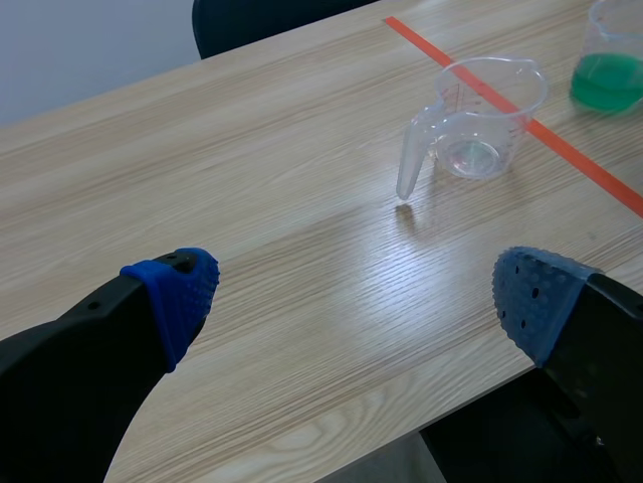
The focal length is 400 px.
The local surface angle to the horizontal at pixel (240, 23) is 56 deg.
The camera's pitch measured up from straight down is 38 deg.
